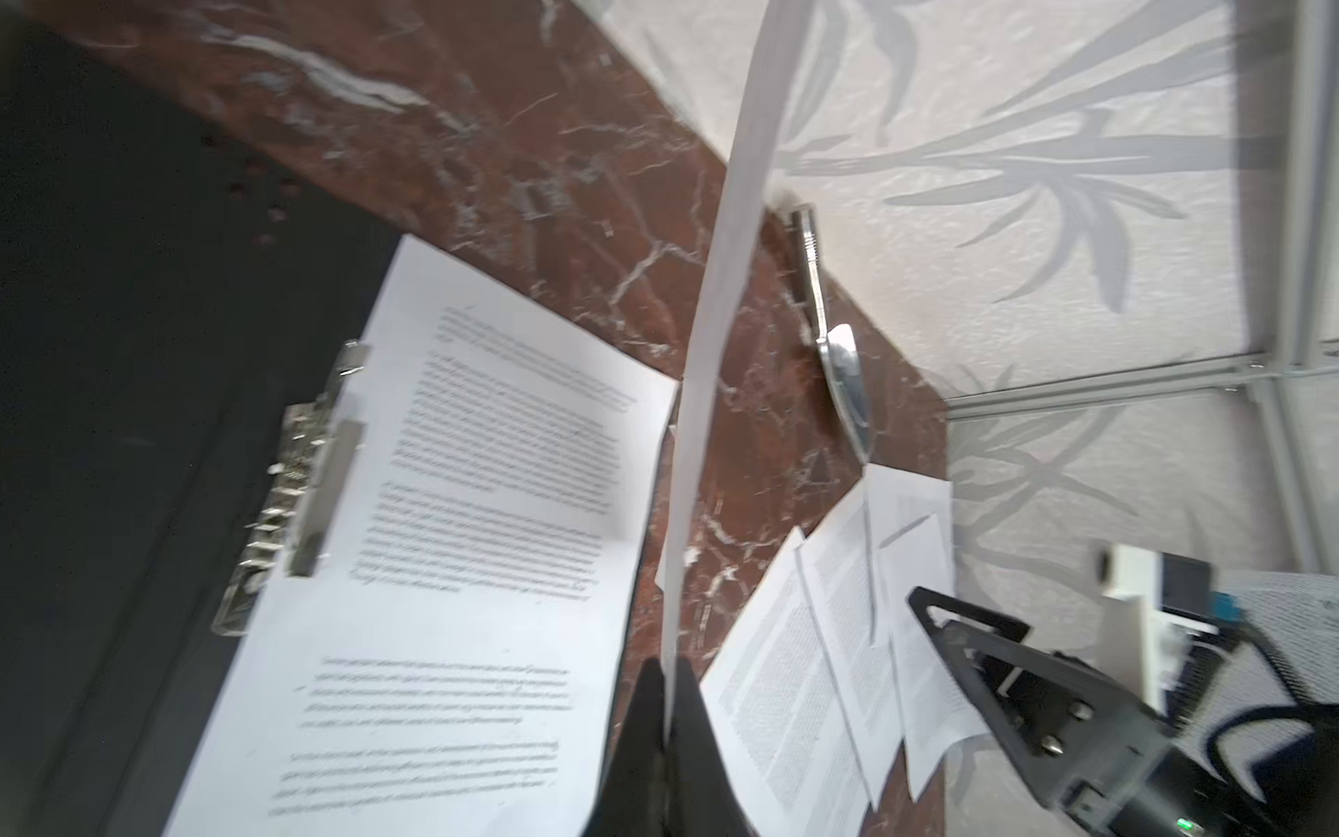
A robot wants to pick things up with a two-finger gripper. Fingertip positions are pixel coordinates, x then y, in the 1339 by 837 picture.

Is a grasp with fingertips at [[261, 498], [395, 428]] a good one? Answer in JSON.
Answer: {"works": false, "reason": "slips"}

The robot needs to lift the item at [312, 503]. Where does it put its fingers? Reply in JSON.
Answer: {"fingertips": [[274, 486], [362, 503]]}

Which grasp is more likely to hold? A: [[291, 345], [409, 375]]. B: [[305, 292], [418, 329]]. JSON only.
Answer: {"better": "A", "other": "misses"}

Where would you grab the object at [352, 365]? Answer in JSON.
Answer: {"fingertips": [[295, 342], [405, 375]]}

